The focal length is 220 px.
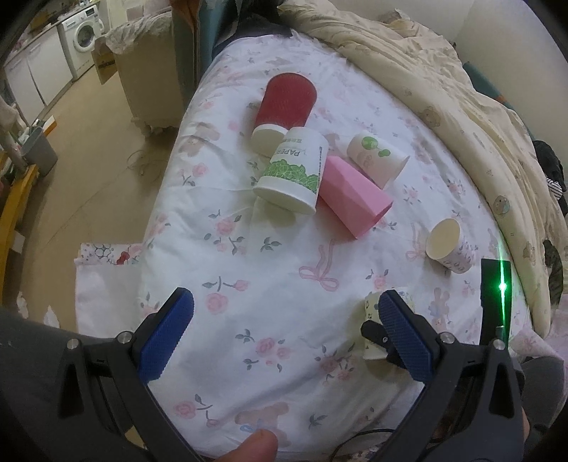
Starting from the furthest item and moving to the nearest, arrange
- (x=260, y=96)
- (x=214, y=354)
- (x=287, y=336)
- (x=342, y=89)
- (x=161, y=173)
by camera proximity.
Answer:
1. (x=161, y=173)
2. (x=342, y=89)
3. (x=260, y=96)
4. (x=287, y=336)
5. (x=214, y=354)

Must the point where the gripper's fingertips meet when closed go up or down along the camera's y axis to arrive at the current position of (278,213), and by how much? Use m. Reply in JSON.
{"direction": "up", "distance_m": 0.052}

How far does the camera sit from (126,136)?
81.4cm

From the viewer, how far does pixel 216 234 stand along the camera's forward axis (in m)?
0.225

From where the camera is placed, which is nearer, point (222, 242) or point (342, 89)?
point (222, 242)

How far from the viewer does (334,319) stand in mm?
218

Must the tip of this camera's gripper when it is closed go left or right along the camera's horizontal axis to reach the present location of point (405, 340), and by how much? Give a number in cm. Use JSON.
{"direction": "right", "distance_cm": 5.3}

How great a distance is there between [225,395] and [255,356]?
50mm

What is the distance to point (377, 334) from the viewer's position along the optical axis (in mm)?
176

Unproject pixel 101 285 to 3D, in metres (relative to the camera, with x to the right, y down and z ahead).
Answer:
(-0.494, 0.154, 0.419)

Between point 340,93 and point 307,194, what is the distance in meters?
0.345

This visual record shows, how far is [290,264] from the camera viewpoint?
0.234m

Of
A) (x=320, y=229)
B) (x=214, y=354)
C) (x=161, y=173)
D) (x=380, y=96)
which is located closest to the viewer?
(x=214, y=354)

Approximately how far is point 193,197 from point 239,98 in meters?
0.204

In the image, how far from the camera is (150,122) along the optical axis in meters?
0.732

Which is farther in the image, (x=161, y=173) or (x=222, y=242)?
(x=161, y=173)

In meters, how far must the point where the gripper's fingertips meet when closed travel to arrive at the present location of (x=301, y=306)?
0.098

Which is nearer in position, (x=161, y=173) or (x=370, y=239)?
(x=370, y=239)

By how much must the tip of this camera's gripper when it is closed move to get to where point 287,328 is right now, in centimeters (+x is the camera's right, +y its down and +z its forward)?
(0.3, 6.5, 7.0)

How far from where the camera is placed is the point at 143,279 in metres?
0.183

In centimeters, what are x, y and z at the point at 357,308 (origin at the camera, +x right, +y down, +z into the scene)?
(8.3, 9.2, 23.0)

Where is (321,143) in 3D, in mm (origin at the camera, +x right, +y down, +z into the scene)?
(39, -90, 220)

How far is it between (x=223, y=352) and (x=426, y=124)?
0.631m

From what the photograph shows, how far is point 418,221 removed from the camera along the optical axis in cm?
30.7

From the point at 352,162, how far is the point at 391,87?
1.202 ft

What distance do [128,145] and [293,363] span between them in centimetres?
110.4

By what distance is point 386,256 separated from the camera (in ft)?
0.885
